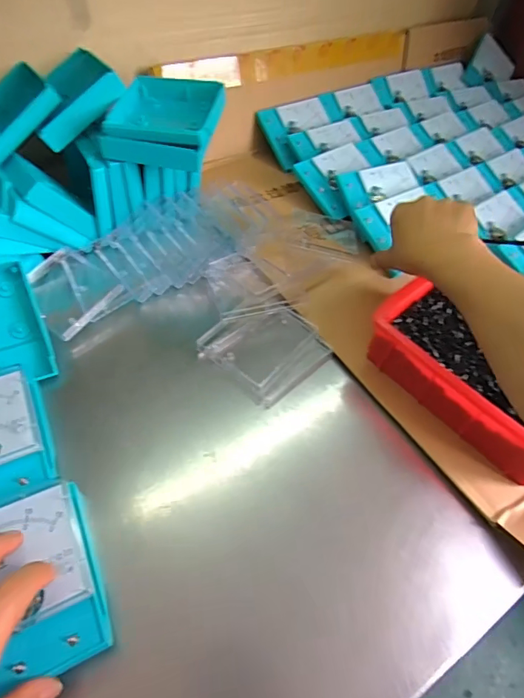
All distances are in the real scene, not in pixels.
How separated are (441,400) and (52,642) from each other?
345 mm

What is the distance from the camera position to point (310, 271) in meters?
0.490

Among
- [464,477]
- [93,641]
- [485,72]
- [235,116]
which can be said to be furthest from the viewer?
[485,72]

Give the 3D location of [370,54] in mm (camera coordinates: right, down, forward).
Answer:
(175, -475, 681)

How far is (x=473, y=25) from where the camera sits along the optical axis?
750 millimetres

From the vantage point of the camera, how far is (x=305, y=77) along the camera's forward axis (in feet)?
2.082

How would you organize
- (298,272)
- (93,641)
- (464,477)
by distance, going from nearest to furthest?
(93,641) → (464,477) → (298,272)

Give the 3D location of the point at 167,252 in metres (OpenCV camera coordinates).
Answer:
(-0.113, -0.114, 0.502)

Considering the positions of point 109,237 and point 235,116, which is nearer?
point 109,237

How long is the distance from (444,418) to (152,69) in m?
0.530

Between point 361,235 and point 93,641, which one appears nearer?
point 93,641

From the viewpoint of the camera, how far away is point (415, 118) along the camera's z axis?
0.699m

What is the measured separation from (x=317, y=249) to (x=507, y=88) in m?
0.596

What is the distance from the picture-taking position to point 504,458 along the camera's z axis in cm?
36.5

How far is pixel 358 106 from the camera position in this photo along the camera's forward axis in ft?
2.239

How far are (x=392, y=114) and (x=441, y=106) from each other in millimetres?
100

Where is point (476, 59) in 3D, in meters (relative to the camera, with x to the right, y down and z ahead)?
(0.397, -0.537, 0.783)

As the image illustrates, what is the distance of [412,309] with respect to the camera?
0.418 m

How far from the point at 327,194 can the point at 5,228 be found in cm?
38.2

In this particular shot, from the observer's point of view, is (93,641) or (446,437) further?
(446,437)

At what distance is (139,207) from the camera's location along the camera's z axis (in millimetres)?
499

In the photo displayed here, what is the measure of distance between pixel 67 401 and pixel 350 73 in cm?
65.7

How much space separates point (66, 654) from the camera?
256 millimetres
